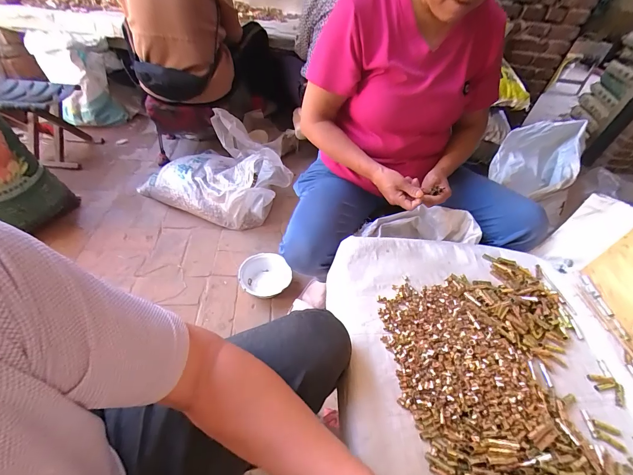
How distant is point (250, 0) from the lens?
154.0cm

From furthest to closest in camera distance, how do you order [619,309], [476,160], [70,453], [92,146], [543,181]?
[476,160] > [92,146] > [543,181] > [619,309] > [70,453]

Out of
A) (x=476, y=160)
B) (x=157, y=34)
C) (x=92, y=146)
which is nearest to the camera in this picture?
(x=157, y=34)

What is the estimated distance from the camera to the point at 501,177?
1.124 metres

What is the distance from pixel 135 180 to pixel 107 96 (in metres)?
0.566

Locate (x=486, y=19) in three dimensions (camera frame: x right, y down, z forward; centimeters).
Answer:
(36.8, -47.3, 66.5)

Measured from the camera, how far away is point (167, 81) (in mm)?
1045

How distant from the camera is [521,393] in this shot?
47.1 cm

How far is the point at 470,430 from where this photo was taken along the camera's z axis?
45.1cm

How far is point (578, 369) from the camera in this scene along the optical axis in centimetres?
56.7

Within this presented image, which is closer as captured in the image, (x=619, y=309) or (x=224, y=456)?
(x=224, y=456)

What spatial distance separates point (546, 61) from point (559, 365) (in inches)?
85.87

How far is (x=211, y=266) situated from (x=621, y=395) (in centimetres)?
107.6

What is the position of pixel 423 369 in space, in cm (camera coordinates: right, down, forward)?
(17.4, 21.4, 49.7)

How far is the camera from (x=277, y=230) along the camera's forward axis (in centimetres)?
124.4

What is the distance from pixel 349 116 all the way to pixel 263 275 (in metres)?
0.612

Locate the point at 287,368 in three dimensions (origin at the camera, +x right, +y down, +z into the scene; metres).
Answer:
(-0.039, 0.177, 0.413)

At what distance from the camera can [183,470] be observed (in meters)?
0.376

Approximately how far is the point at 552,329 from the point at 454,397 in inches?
11.72

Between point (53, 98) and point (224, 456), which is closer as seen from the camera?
point (224, 456)

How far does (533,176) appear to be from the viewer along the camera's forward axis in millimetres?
1199

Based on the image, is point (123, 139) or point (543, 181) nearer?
point (543, 181)

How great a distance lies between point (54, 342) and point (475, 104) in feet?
3.030
